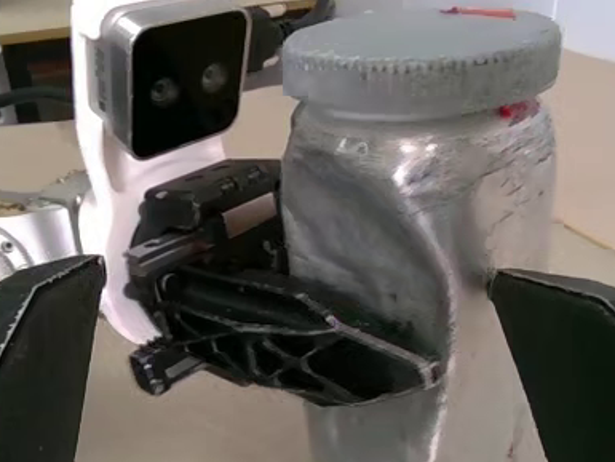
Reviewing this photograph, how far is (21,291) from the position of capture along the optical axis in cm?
7.4

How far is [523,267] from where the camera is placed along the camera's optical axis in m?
0.117

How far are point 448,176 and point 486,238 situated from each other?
0.047 feet

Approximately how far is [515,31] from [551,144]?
0.069ft

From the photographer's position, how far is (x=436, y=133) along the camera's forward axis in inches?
4.04

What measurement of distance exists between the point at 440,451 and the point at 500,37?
0.075m

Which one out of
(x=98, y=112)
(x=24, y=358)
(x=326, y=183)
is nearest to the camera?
(x=24, y=358)

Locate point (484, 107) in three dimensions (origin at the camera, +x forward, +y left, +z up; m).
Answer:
(0.103, -0.028, 0.020)

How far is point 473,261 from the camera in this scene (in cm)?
11.0

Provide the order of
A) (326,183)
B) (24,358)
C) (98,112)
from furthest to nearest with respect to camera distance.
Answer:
(98,112) > (326,183) > (24,358)

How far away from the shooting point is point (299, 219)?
0.128 metres

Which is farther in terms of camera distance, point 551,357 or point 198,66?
point 198,66

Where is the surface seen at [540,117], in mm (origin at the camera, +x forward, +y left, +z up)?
(111, -40, 19)

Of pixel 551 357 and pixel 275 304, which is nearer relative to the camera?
pixel 551 357

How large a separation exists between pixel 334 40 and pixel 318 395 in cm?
6.9

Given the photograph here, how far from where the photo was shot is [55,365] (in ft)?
0.250

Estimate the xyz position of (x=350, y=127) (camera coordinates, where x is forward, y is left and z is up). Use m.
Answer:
(0.106, -0.007, 0.018)

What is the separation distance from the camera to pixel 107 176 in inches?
6.63

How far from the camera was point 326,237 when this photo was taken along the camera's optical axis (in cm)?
12.1

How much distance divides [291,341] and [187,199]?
0.183ft

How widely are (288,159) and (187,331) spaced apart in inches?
2.07

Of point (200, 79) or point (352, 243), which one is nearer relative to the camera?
point (352, 243)

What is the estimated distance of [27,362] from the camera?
6.8cm
